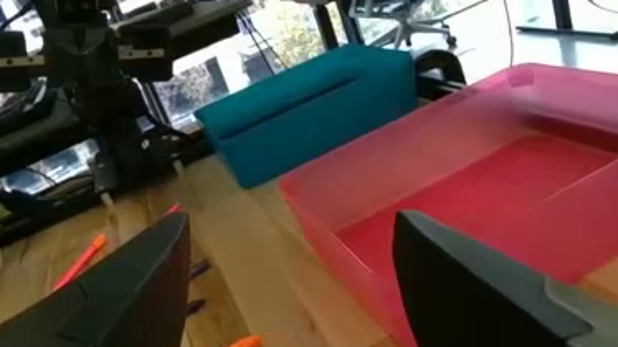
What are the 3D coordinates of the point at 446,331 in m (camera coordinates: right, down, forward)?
(0.021, 0.025, 0.089)

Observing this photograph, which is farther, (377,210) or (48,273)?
(48,273)

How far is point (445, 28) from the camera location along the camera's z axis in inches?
135.30

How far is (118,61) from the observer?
55.3cm

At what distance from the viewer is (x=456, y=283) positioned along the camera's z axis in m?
0.085

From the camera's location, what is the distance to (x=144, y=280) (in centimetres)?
7.3

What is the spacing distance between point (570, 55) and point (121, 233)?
283.1cm

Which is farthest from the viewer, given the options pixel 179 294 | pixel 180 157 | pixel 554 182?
pixel 180 157

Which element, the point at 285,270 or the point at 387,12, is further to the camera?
the point at 387,12

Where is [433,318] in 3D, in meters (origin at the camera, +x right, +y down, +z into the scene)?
(0.020, 0.024, 0.093)

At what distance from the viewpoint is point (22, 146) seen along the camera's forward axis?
98.7 cm

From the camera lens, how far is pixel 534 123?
0.519 meters

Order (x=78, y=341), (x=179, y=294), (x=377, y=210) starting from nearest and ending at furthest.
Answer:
1. (x=78, y=341)
2. (x=179, y=294)
3. (x=377, y=210)

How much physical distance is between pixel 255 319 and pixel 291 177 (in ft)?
0.390

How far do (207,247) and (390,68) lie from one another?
0.302m

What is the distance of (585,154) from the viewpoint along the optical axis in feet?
1.528

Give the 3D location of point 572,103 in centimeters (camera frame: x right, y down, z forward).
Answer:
(21.9, -6.0, 47.3)

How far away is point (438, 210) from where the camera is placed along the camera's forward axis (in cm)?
45.8

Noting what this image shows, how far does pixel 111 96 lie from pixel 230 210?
0.245 metres

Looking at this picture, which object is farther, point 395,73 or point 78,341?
point 395,73

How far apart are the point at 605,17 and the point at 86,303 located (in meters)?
3.620

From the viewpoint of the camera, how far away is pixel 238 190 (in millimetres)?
614

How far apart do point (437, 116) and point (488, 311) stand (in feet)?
1.406
